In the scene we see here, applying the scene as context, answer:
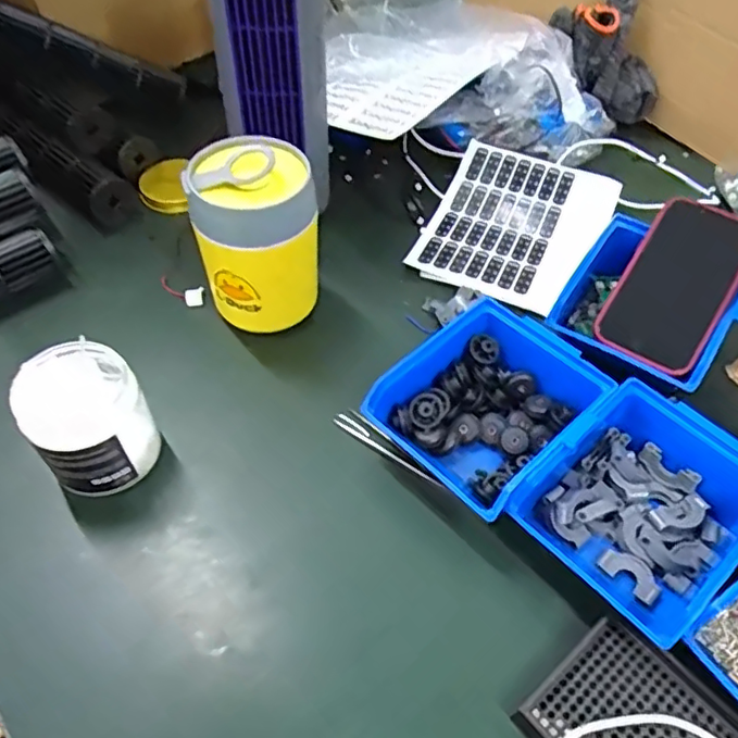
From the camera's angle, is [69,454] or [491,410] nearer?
[69,454]

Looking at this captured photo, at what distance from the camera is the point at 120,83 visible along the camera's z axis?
2.491ft

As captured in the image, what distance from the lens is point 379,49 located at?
0.711 metres

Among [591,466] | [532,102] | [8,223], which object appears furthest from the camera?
[532,102]

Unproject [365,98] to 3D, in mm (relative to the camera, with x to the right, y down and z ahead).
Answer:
(-3, -270, 651)

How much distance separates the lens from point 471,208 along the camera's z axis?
0.651 m

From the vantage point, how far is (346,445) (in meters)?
0.501

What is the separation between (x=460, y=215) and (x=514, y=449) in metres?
0.281

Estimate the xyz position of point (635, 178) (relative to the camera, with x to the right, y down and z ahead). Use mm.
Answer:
(295, -210, 719)

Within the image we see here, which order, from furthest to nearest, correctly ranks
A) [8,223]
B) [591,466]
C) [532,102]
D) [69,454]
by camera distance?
1. [532,102]
2. [8,223]
3. [591,466]
4. [69,454]

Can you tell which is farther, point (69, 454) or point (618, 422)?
point (618, 422)

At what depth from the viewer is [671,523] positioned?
1.391ft

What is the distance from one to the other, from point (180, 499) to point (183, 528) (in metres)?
0.026

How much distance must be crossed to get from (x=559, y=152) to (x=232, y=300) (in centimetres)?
39.7

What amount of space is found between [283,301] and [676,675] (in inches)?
14.69

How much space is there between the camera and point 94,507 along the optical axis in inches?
18.51

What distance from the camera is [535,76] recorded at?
63.6 centimetres

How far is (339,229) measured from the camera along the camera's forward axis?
67.0 cm

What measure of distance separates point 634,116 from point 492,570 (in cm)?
55.5

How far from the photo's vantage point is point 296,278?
516 millimetres

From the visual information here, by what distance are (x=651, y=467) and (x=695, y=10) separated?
55.0 cm

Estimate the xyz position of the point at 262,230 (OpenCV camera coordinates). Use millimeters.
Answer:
(-75, -97, 460)

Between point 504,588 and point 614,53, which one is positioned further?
point 614,53
